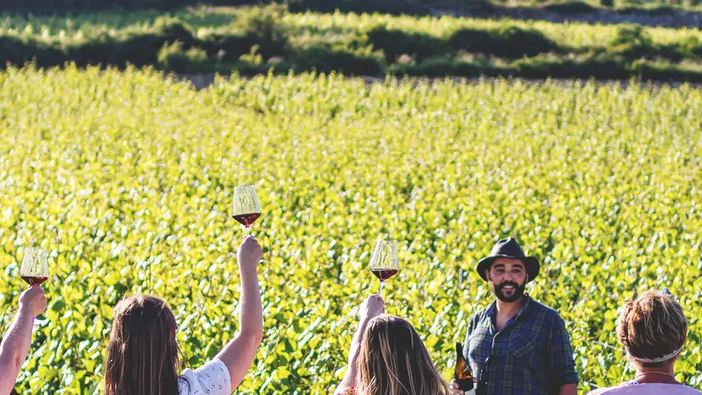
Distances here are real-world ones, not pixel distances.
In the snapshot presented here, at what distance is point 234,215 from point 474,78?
38.7 m

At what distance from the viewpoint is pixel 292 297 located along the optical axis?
898cm

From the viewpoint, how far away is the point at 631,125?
30611 mm

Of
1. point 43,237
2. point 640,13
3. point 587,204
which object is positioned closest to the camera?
point 43,237

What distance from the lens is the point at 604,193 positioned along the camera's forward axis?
57.8 ft

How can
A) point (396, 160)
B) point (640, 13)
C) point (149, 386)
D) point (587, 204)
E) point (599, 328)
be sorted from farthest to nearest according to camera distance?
point (640, 13), point (396, 160), point (587, 204), point (599, 328), point (149, 386)

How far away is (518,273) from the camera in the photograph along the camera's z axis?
5164 millimetres

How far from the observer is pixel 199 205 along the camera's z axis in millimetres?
14649

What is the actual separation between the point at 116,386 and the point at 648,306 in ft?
5.67

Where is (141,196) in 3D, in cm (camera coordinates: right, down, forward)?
(-247, 0, 1490)

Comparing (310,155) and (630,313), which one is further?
(310,155)

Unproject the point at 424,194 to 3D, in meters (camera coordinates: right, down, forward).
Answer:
(1.00, -0.04, 16.87)

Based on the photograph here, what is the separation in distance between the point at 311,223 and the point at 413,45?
33287 millimetres

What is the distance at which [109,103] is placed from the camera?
32.0m

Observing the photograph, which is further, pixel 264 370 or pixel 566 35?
pixel 566 35

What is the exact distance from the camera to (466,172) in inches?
780

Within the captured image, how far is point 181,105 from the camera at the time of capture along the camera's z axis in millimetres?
31510

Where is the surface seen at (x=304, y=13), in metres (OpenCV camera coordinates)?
(-2.31, -9.23, 63.70)

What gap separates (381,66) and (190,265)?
34.0 m

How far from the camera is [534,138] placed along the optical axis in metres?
26.3

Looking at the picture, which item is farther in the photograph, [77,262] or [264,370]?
[77,262]

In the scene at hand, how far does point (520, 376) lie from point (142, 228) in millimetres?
7514

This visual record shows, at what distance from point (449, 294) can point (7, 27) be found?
57.5 metres
